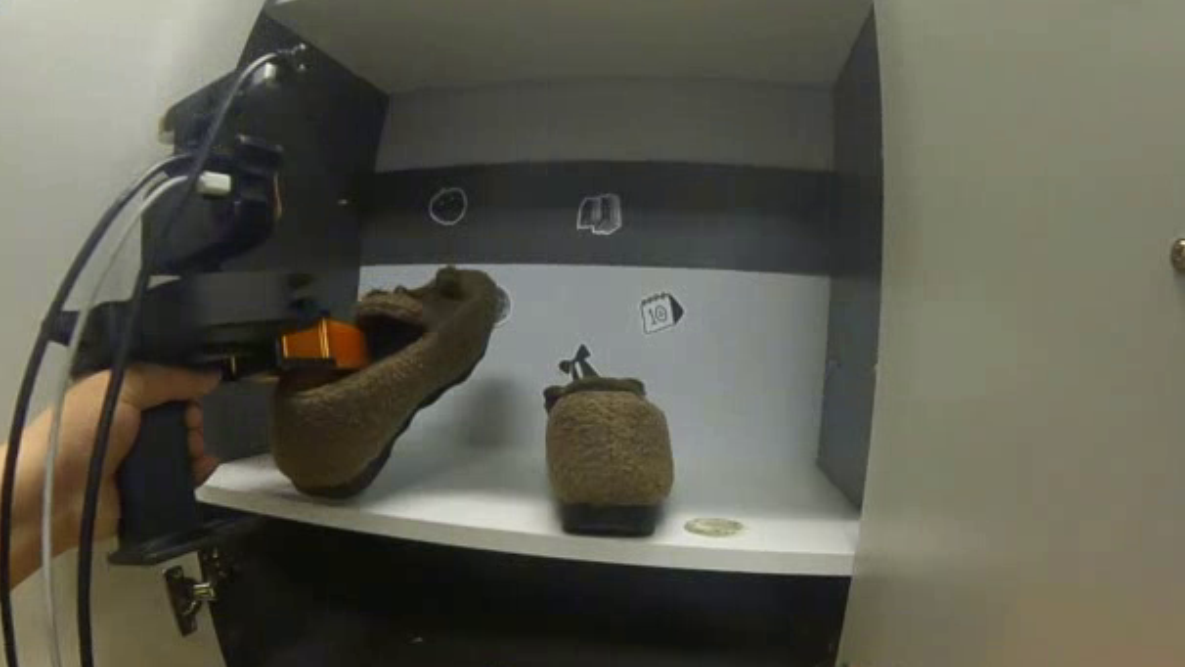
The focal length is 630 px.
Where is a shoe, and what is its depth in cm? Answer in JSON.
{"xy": [607, 443], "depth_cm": 34.3}
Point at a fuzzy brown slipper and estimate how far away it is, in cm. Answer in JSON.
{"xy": [347, 413], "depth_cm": 34.0}
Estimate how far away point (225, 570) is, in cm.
39.3
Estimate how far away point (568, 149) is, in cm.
58.3
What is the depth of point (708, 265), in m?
0.599
